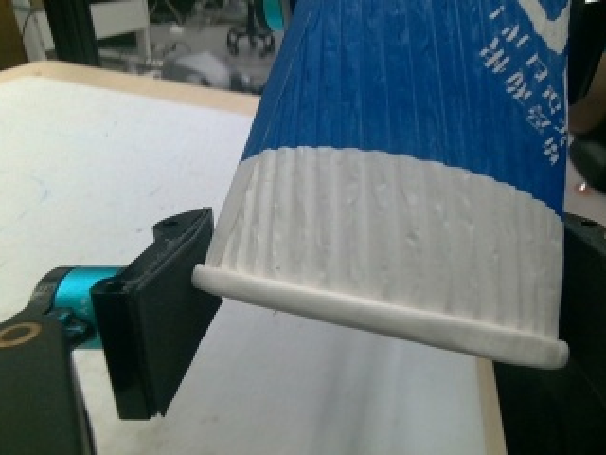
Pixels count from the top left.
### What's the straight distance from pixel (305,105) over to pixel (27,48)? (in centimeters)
Approximately 232.0 cm

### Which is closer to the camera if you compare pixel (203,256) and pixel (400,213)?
Pixel (400,213)

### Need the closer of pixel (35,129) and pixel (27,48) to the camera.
Pixel (35,129)

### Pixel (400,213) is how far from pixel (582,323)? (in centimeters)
Approximately 4.7 cm

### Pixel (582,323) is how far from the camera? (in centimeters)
Approximately 7.9 cm

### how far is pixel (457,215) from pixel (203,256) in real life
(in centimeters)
Approximately 5.5 cm

